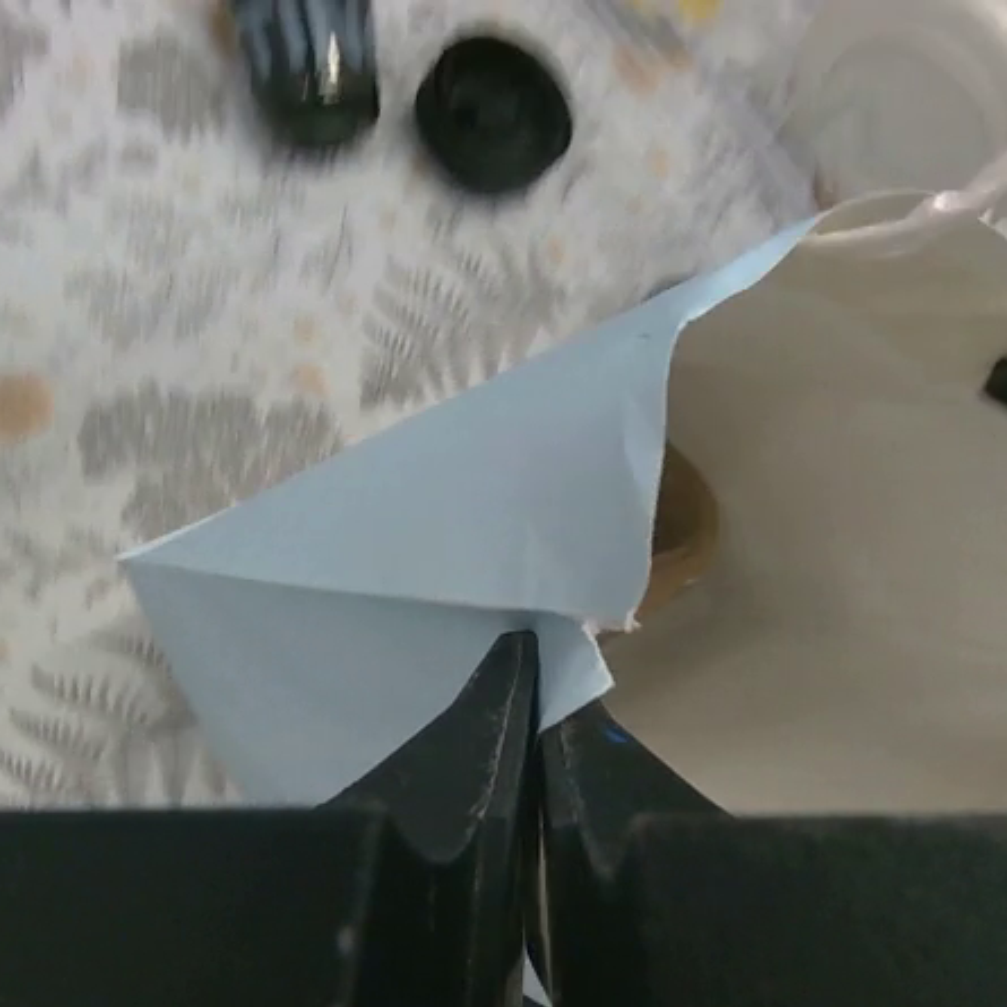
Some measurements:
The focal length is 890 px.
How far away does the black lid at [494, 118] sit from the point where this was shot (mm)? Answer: 527 millimetres.
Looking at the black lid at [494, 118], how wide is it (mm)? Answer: 83 millimetres.
